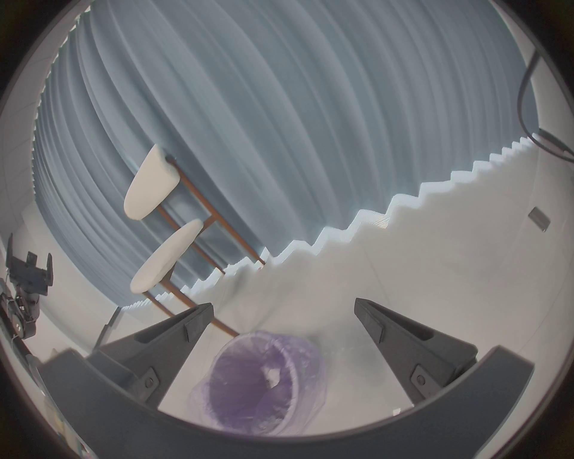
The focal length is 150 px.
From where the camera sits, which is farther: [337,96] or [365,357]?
[337,96]

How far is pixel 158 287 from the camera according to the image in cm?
112.4

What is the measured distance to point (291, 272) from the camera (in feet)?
2.363

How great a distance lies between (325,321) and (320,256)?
306 millimetres

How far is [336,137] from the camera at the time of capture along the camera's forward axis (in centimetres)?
54.5

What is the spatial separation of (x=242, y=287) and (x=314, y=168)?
70.4 centimetres

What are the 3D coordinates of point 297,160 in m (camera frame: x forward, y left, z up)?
(0.595, -0.045, 0.278)

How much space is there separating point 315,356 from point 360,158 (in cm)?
64.5

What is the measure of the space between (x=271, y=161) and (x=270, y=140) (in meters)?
0.086

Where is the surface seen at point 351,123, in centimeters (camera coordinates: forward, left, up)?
(46.1, -23.3, 37.8)

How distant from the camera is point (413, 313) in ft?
1.087

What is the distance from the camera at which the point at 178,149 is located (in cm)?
54.7

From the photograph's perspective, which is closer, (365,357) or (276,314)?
(365,357)

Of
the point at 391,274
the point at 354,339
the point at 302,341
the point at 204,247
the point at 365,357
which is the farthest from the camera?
the point at 204,247

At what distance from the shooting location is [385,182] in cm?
59.4

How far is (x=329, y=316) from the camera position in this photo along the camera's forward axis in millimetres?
474

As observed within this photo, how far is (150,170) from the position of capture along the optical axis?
1.637 feet

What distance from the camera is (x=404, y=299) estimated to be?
0.376m

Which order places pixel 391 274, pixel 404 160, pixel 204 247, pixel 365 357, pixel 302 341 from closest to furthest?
1. pixel 302 341
2. pixel 365 357
3. pixel 391 274
4. pixel 404 160
5. pixel 204 247

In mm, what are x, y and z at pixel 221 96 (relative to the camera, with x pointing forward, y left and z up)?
(394, 217, 444)

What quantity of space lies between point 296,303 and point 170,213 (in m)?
0.795

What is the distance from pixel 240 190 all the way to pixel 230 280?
58.0 centimetres

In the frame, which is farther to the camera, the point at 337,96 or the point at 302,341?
the point at 337,96
